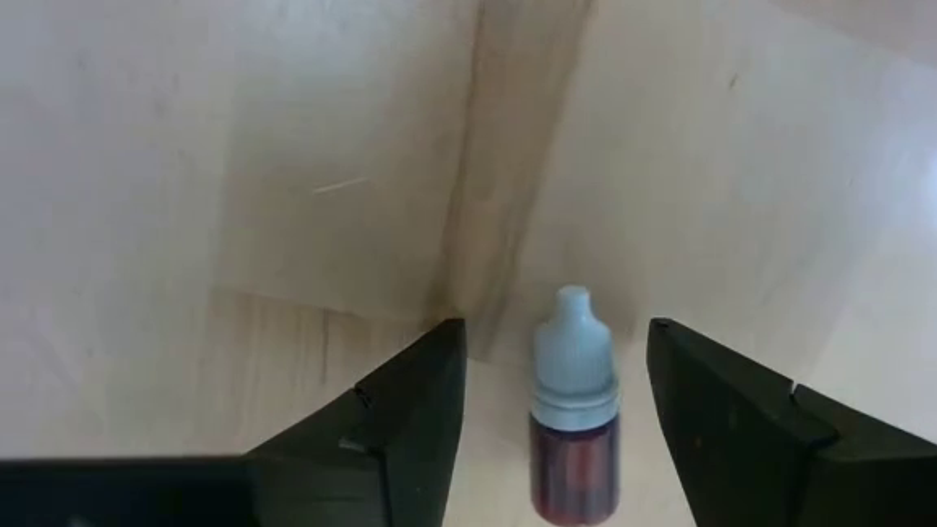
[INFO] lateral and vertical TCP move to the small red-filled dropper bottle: Right 0.001 metres / down 0.002 metres
